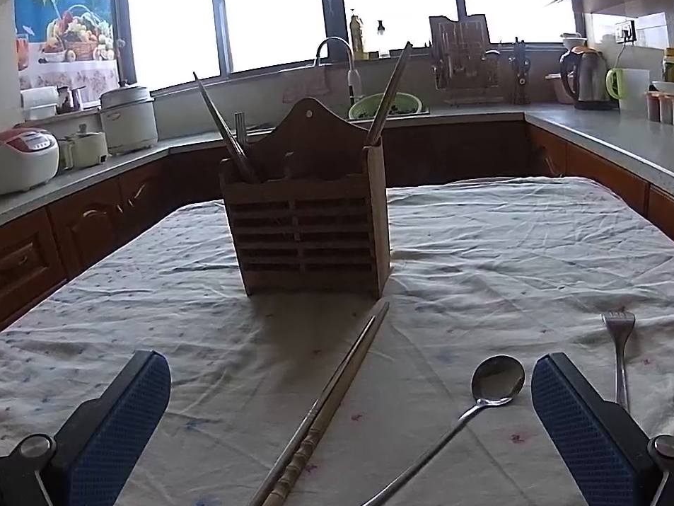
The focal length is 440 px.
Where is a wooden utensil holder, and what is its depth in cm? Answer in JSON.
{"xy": [308, 219], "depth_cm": 39.5}
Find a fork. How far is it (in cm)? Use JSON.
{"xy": [619, 349], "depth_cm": 25.9}
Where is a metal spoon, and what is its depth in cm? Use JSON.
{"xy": [424, 457], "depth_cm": 21.4}
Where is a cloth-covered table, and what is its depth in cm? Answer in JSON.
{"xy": [516, 237], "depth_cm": 49.3}
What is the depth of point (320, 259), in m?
0.406
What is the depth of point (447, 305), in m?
0.370
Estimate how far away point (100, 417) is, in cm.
7.3
